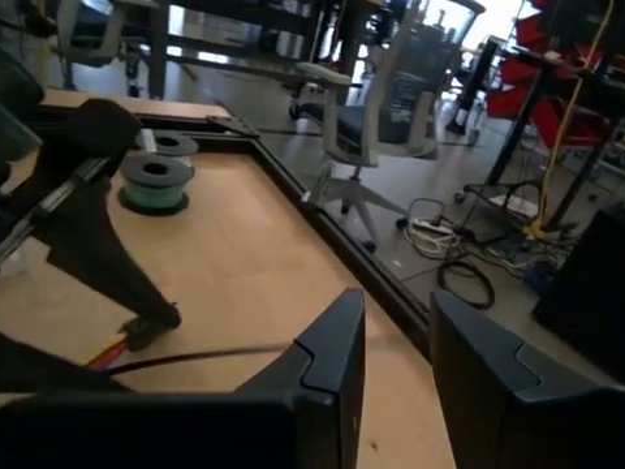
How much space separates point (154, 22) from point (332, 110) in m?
1.12

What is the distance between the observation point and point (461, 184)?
313.9cm

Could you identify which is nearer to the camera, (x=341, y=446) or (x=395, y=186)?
(x=341, y=446)

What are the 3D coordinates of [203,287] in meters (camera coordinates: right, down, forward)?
(-0.093, 0.046, 0.375)

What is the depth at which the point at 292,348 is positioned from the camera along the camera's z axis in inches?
2.90

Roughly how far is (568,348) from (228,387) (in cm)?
187.3

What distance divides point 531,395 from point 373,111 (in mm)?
1782

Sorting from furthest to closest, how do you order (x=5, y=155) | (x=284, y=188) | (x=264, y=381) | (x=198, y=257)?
(x=284, y=188) → (x=198, y=257) → (x=5, y=155) → (x=264, y=381)

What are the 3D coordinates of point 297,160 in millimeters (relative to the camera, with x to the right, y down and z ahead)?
(-87, -459, 2666)

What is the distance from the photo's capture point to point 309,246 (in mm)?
462

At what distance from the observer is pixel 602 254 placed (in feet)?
5.08

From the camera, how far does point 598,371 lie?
160.6 centimetres

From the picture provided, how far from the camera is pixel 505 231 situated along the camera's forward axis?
257.1 centimetres

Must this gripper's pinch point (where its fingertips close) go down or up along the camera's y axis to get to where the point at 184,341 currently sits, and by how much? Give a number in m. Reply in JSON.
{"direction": "down", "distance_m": 0.061}

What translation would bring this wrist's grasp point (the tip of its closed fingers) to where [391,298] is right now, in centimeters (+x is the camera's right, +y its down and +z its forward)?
(5.4, 4.2, 28.8)

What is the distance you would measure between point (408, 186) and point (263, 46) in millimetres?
1597

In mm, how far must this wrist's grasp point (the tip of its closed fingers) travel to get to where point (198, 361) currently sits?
238

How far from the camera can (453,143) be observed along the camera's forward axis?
4.11 metres

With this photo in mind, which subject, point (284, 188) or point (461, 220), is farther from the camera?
point (461, 220)

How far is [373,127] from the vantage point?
5.770ft

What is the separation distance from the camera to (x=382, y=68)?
5.587 ft

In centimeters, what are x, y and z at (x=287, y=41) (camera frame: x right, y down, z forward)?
(-19.3, -152.0, 334.6)

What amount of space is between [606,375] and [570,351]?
162 millimetres

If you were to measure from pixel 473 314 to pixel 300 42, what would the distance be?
348.5 cm

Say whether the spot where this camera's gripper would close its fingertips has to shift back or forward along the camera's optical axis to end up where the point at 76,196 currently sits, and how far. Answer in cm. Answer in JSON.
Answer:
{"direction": "forward", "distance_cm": 10.4}

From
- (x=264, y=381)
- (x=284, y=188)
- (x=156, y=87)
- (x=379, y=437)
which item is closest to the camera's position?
(x=264, y=381)

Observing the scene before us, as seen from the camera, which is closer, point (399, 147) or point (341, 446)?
point (341, 446)
